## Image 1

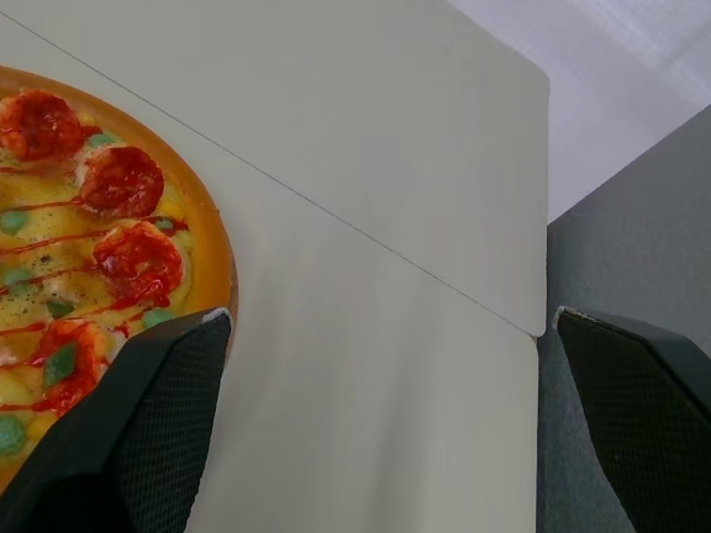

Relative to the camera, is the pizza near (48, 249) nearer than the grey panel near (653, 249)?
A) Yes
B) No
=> A)
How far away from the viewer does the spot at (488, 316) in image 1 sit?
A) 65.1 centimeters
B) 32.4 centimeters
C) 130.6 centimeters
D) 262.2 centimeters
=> B)
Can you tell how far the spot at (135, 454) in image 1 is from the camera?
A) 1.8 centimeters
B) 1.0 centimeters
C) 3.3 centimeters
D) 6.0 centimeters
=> D)
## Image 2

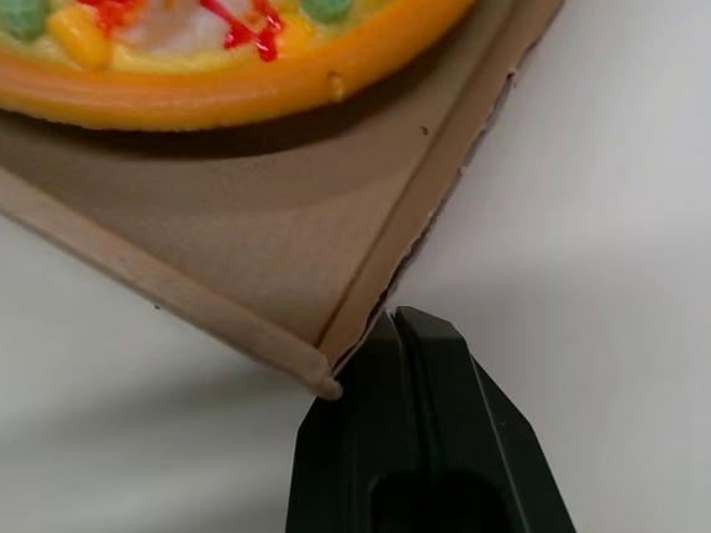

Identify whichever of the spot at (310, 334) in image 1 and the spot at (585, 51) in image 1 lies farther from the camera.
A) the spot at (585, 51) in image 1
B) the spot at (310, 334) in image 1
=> A)
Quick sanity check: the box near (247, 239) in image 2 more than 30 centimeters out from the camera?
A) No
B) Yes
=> A)
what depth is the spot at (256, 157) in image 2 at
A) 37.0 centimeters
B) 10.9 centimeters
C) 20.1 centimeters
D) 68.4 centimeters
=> B)
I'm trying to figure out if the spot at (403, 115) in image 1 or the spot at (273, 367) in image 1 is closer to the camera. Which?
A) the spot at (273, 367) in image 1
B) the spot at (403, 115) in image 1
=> A)
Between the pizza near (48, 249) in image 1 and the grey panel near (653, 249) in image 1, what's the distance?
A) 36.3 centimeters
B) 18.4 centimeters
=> A)
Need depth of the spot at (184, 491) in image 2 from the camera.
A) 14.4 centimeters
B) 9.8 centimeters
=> B)
